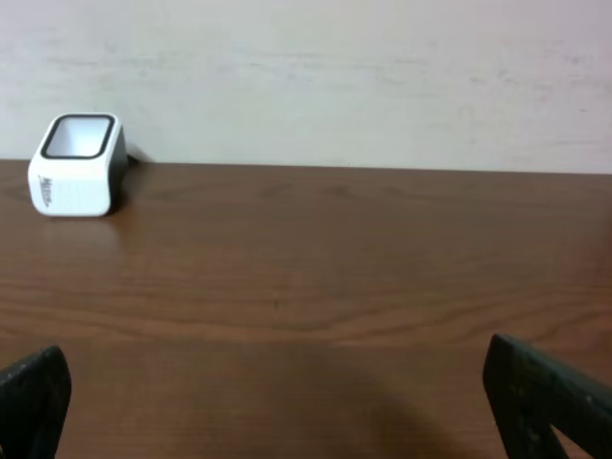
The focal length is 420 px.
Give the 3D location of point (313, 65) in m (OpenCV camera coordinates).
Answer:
(0.008, -0.213, 0.538)

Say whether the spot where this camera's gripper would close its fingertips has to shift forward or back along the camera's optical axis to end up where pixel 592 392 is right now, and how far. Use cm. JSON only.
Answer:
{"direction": "back", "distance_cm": 2.4}

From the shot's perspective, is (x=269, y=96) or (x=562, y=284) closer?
(x=562, y=284)

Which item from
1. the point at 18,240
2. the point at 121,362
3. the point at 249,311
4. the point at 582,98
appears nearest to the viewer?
the point at 121,362

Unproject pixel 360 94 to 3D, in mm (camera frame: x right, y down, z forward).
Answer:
(71, -181, 563)

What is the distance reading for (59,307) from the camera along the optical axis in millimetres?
327

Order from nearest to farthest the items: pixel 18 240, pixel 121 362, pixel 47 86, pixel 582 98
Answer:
1. pixel 121 362
2. pixel 18 240
3. pixel 47 86
4. pixel 582 98

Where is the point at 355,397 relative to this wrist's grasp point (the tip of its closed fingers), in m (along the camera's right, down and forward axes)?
(0.042, 0.079, 0.189)

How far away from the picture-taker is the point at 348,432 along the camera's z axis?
0.260m

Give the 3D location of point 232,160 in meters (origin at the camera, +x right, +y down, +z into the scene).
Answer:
(-0.108, -0.101, 0.596)

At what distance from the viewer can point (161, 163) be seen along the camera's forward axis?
588 millimetres

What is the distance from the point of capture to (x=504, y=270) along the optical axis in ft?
1.392

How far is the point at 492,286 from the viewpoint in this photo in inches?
15.83

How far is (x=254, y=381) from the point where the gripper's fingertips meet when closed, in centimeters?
20.5

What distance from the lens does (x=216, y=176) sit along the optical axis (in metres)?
0.563

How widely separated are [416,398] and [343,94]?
40.3 centimetres

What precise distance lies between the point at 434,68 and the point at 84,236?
47.5 cm

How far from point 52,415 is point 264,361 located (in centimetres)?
22.5

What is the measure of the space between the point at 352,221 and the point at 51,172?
13.17 inches

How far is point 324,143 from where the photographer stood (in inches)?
23.43

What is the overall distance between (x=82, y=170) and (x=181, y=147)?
0.180 meters

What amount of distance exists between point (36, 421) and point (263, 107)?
1.716 feet

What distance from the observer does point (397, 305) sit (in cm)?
36.7

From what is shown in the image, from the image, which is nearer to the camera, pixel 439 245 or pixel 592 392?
pixel 592 392

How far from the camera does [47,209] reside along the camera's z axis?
434 millimetres

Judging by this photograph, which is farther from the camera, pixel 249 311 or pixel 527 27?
pixel 527 27

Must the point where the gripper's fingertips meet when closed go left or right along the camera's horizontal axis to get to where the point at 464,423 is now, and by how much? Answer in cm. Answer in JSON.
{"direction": "right", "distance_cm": 11.0}
